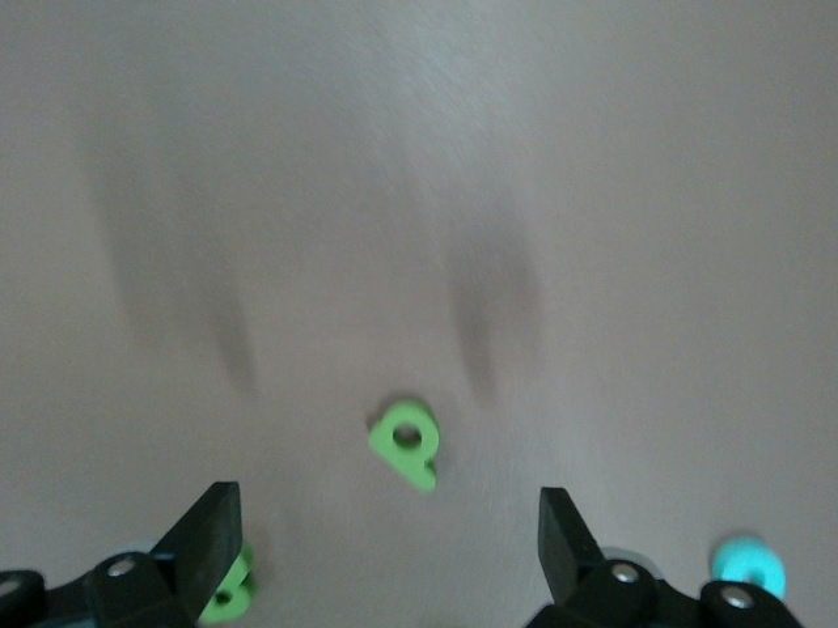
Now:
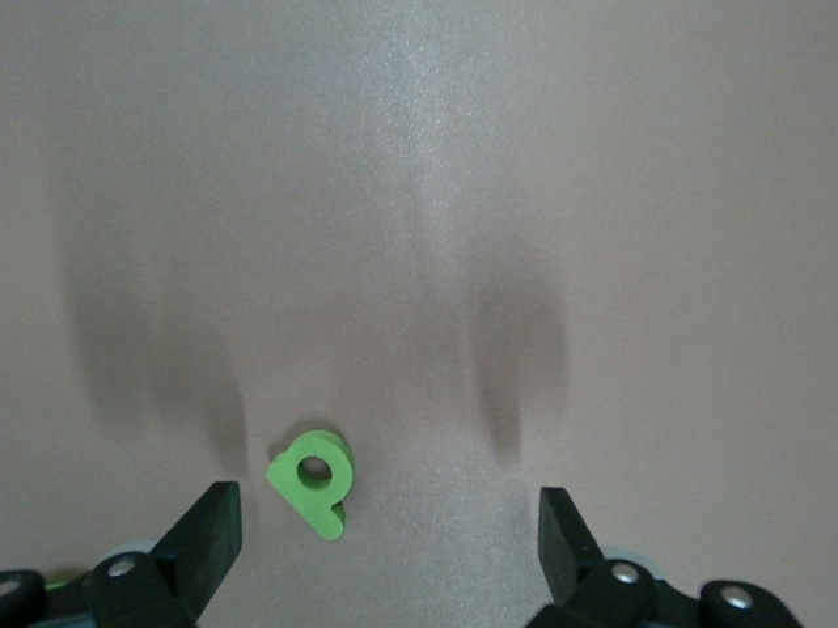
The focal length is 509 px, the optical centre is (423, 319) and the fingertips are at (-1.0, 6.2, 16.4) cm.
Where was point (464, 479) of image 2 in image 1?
[534, 430]
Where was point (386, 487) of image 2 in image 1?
[468, 442]
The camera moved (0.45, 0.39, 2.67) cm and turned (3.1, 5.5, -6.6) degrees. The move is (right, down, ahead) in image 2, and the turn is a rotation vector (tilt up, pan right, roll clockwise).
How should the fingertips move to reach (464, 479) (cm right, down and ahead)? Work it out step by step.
In image 1: (534, 430)
Lens distortion: small, but the parallax is too slight for a reliable depth
Depth: about 17.1 cm
Right of the camera = (x - centre x) * depth / focal length = (464 - 423) * 17.1 / 509 = 1.4 cm
Down from the camera = (y - centre y) * depth / focal length = (479 - 319) * 17.1 / 509 = 5.4 cm
From the fingertips = (right, down, depth) - fingertips = (1.4, 5.4, 17.1) - (-1.0, 6.2, 16.4) = (2.4, -0.8, 0.7) cm
Between the fingers? maybe
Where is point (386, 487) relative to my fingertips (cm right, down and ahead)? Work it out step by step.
In image 1: (468, 442)
Lens distortion: small
Without the rotation = (468, 442) rotated by (-3.1, -5.5, 6.6) degrees = (403, 473)
Disparity in x = 403 - 386 = 17 px
Pixels from centre = 403 - 423 = -20 px
Depth = (focal length * move right - pixels from centre * move ahead) / disparity = (509 * 0.45 - (-20) * 2.67) / 17 = (229.05 - (-53.4)) / 17 = 282.45 / 17 = 16.6 cm
Right of the camera = (x - centre x) * depth / focal length = (386 - 423) * 16.6 / 509 = -1.2 cm
Down from the camera = (y - centre y) * depth / focal length = (487 - 319) * 16.6 / 509 = 5.5 cm
From the fingertips = (right, down, depth) - fingertips = (-1.2, 5.5, 16.6) - (-1.0, 6.2, 16.4) = (-0.2, -0.7, 0.2) cm
Between the fingers? yes
